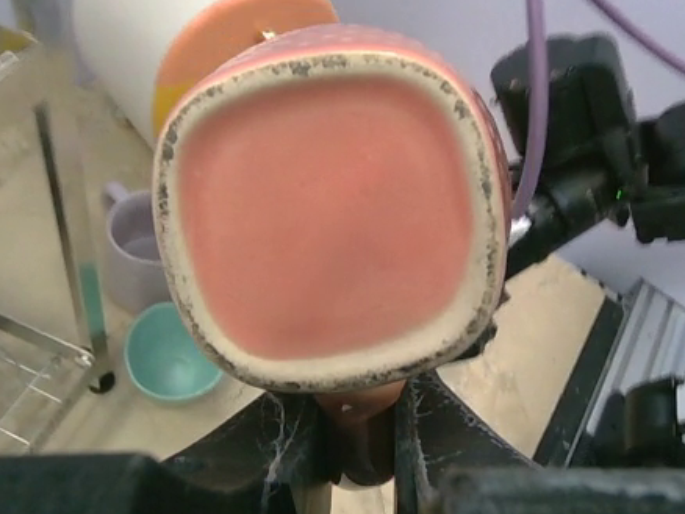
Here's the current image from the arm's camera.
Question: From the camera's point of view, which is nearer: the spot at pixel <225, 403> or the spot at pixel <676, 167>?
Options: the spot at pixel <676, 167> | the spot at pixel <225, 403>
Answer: the spot at pixel <676, 167>

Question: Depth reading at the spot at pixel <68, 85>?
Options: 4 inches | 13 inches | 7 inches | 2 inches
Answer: 13 inches

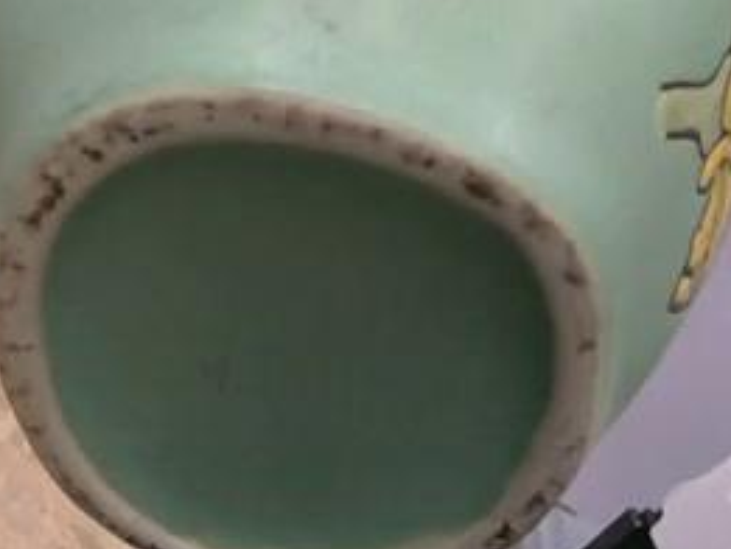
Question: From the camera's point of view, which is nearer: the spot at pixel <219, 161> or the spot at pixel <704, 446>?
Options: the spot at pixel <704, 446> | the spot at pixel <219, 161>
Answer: the spot at pixel <219, 161>

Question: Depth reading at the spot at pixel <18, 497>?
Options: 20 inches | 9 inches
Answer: 20 inches

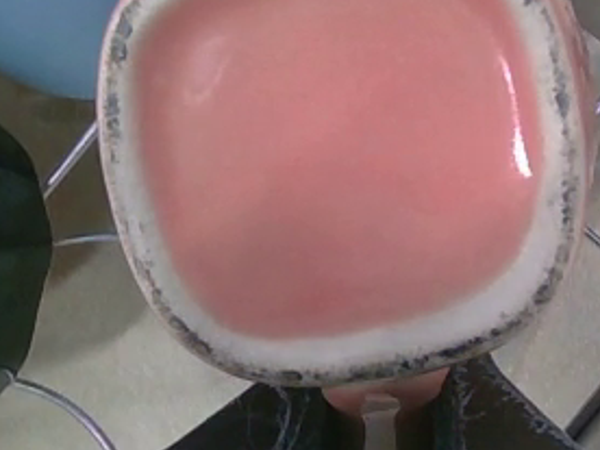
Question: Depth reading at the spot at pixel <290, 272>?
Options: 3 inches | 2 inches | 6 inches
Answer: 3 inches

